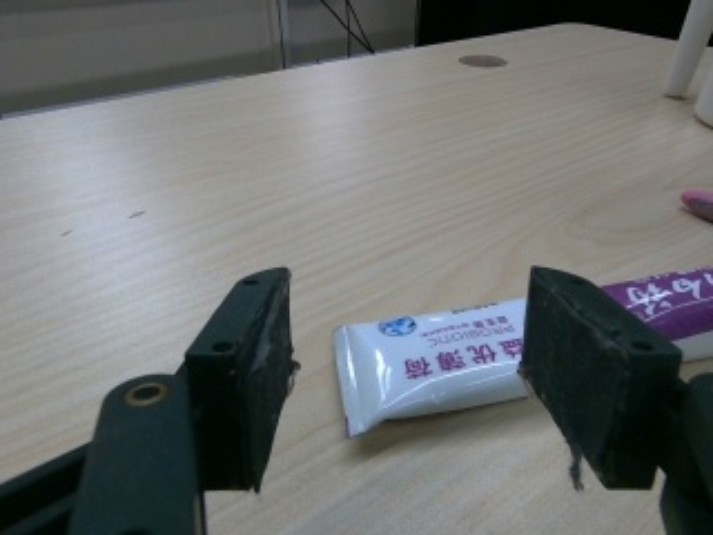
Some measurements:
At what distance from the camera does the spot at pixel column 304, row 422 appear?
Around 14.7 centimeters.

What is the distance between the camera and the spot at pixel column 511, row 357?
Around 14.7 centimeters.

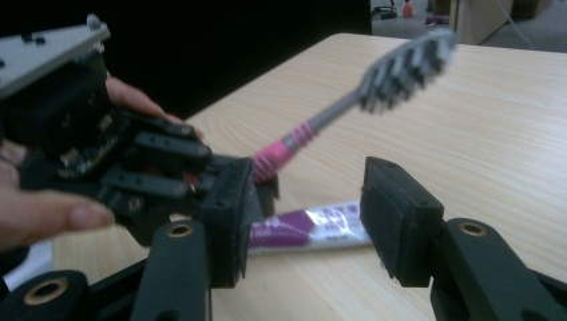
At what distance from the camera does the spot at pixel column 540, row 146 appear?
Around 25.6 centimeters.

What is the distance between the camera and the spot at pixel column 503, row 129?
Around 28.3 centimeters.

